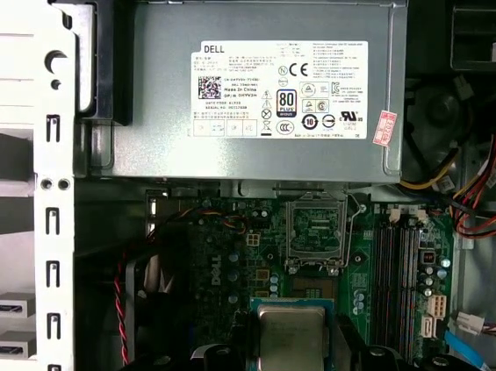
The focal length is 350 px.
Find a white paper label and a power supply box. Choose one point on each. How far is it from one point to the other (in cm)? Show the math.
White paper label: at (278, 88), depth ≈ 15.2 cm
Power supply box: at (158, 88), depth ≈ 15.3 cm
Gap in the image plane ≈ 5.3 cm
Depth gap = 15.3 - 15.2 = 0.1 cm
Total distance = sqrt(gap in the image plane^2 + depth gap^2) = sqrt(5.3^2 + 0.1^2) = 5.3 cm
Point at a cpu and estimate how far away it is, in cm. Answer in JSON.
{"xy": [290, 340], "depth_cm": 15.9}
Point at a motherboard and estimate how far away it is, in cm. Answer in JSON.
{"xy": [263, 264], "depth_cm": 29.8}
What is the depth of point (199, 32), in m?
0.151
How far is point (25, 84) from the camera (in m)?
0.313
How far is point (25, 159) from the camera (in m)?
0.304
